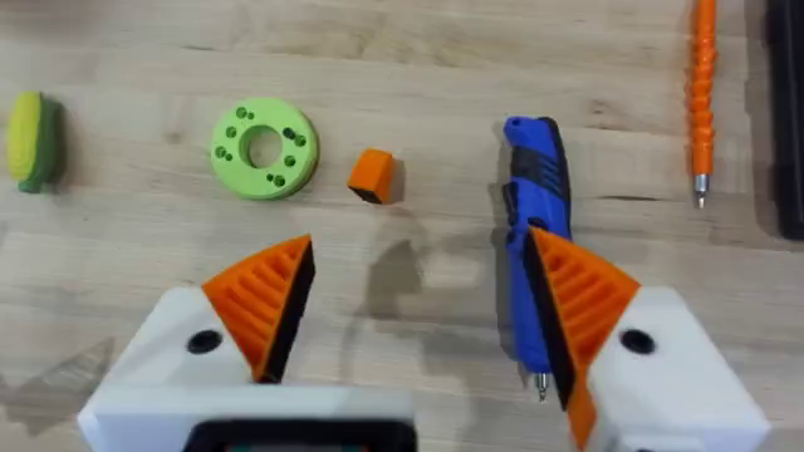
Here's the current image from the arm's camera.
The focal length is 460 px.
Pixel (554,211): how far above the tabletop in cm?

3.8 centimeters

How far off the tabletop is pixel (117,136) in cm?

0.0 centimeters

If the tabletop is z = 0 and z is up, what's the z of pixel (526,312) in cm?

4.3 centimeters

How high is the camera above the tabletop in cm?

40.1 centimeters

